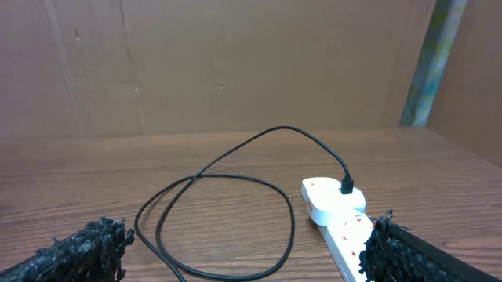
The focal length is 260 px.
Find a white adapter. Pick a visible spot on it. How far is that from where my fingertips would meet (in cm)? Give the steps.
Where the fingertips would meet: pixel (248, 233), depth ≈ 9.5 cm
White adapter: pixel (335, 208), depth ≈ 30.7 cm
Forward = object depth - fingertip depth = 30.7 - 9.5 = 21.2 cm
Right of the fingertips ≈ 10.5 cm
Down from the fingertips ≈ 4.9 cm
Straight-line distance = √(forward² + right² + down²) = √(21.2² + 10.5² + 4.9²) = 24.2 cm
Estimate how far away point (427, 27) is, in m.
0.58
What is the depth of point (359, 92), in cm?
63.2
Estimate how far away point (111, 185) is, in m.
0.43
